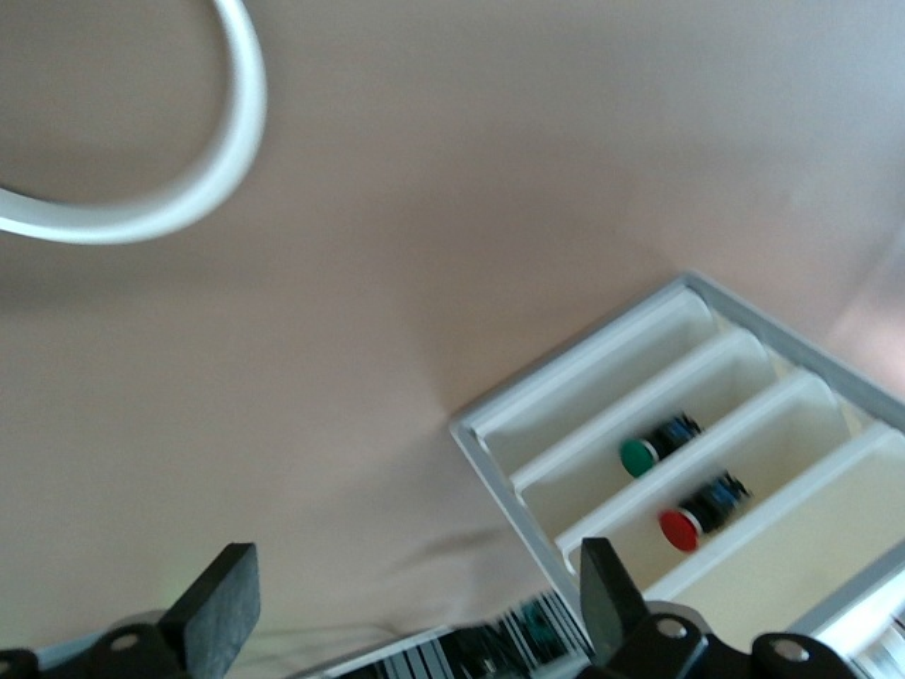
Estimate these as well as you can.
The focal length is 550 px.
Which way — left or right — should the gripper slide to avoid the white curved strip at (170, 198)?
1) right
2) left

1

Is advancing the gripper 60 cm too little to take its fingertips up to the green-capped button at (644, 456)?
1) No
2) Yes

1

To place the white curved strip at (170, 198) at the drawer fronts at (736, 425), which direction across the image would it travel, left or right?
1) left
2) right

2

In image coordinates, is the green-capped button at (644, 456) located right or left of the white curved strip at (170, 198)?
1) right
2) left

1

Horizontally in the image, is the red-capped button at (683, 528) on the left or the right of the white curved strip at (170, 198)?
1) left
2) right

2

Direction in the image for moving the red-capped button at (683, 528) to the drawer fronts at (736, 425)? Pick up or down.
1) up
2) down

1

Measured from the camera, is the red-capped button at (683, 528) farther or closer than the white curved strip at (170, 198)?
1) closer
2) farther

2

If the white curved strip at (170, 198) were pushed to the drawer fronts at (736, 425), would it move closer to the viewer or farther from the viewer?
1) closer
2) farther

2

